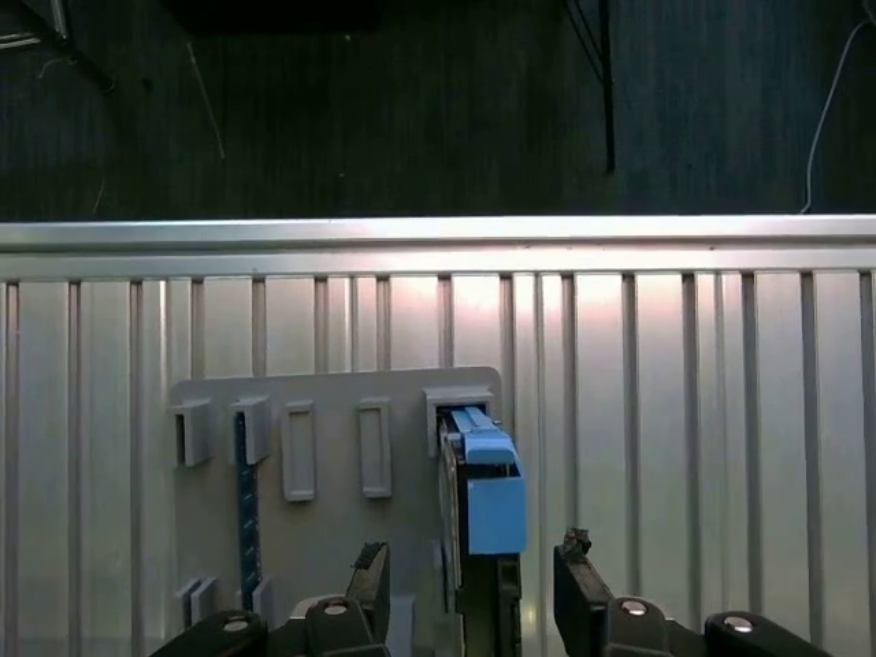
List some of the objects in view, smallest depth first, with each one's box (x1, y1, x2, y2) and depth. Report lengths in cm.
- blue and black device: [437, 405, 527, 657]; 18.8 cm
- dark blue circuit board: [234, 413, 261, 612]; 31.9 cm

